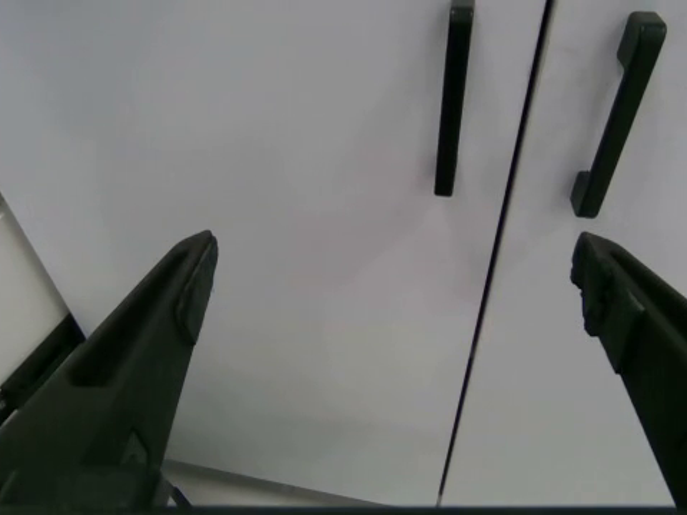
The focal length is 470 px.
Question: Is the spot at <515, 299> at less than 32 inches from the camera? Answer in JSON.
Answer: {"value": true}

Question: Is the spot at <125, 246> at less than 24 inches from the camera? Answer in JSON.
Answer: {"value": true}

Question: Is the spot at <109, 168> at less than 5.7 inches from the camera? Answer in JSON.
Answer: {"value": false}

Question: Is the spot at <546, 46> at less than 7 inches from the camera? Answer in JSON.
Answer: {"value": false}

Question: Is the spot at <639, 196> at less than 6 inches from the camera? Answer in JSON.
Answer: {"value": false}

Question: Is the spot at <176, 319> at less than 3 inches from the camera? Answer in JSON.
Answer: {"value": false}

